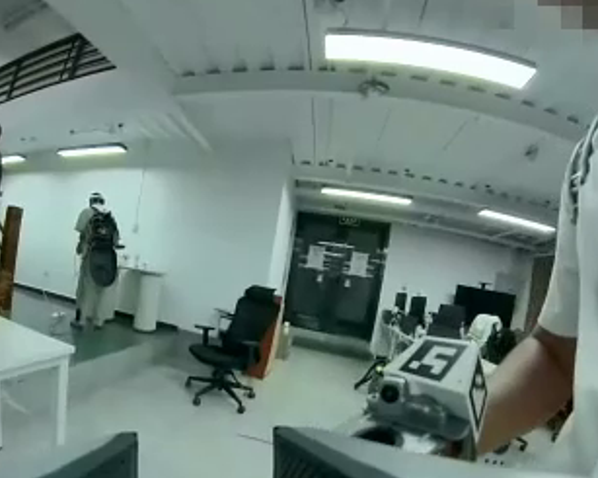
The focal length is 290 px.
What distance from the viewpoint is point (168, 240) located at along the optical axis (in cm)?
354.2

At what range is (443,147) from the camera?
10.929 feet

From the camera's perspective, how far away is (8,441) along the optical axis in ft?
2.706

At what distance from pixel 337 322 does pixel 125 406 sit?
4.614 metres

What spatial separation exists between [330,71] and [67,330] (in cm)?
346.0

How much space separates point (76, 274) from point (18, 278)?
149.4 centimetres

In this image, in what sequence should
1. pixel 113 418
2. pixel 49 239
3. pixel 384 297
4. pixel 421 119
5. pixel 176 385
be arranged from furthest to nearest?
pixel 384 297 > pixel 49 239 > pixel 421 119 > pixel 176 385 > pixel 113 418

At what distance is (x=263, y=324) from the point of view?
105.31 inches

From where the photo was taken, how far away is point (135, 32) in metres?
1.787

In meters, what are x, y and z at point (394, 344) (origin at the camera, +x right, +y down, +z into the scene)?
(1.550, 1.578, 4.569)

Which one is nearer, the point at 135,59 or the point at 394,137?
the point at 135,59

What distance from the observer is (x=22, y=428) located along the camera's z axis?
0.980m

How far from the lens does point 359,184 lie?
427.6 centimetres

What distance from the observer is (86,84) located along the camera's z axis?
255.5 centimetres

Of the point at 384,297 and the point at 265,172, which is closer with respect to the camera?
the point at 265,172

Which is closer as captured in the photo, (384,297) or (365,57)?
(365,57)

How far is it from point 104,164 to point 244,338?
338.5cm

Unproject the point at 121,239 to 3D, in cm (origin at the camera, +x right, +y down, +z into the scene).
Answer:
(-240.6, -6.9, 357.1)

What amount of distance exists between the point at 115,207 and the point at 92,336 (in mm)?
2071

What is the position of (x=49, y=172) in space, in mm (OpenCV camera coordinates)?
(-4045, -1332, 3797)

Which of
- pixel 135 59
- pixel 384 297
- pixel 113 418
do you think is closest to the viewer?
pixel 113 418

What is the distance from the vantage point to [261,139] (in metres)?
3.712

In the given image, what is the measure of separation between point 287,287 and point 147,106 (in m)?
4.179
